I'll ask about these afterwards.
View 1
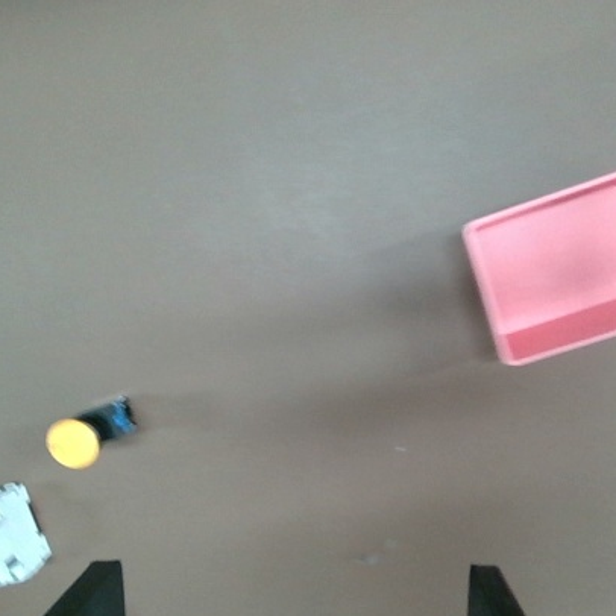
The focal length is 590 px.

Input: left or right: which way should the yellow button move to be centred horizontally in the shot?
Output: right
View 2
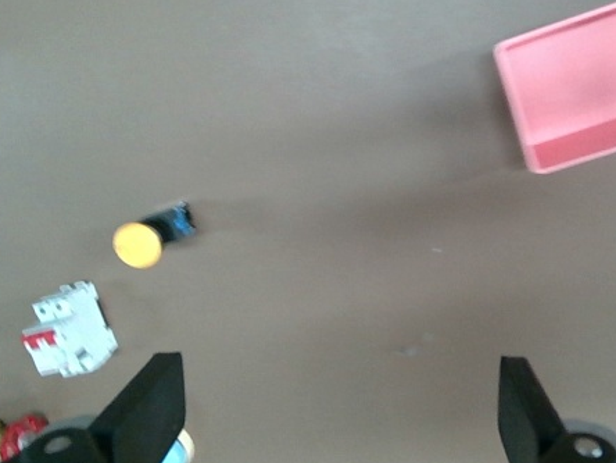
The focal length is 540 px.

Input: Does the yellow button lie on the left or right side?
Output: left
